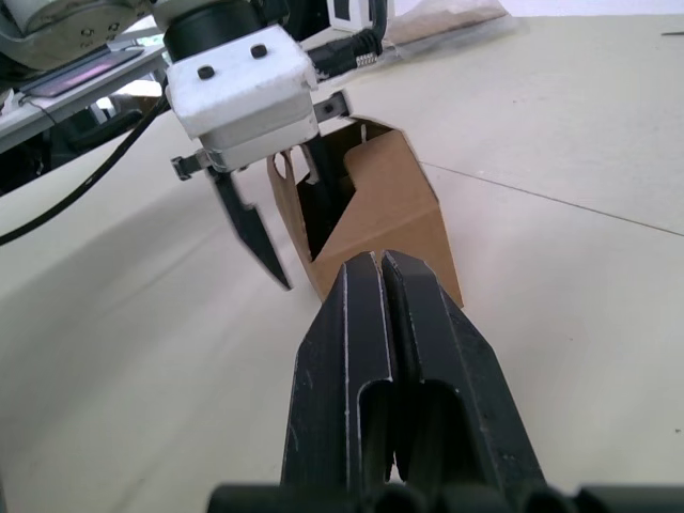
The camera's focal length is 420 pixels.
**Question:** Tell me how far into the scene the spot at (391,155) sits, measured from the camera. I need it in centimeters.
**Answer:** 21.2 centimetres

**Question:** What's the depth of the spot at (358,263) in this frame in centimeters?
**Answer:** 8.3 centimetres

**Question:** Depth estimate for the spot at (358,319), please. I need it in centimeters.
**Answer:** 6.9 centimetres

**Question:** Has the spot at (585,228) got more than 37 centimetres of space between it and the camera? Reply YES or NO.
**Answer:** NO

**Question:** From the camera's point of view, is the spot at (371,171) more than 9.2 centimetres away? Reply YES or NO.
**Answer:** YES

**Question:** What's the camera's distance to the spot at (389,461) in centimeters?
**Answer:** 6.5 centimetres

